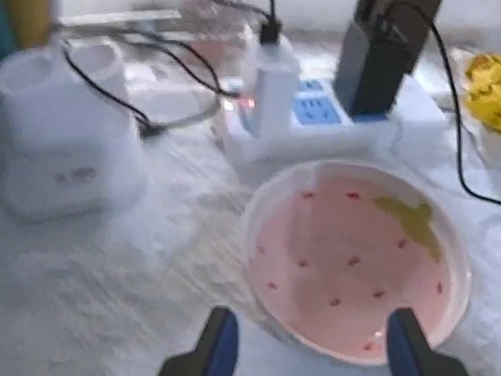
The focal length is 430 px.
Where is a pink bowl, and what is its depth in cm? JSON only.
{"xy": [344, 245], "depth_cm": 26.3}
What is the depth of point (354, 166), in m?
0.25
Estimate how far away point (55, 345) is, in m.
0.20
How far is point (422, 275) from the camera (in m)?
0.24
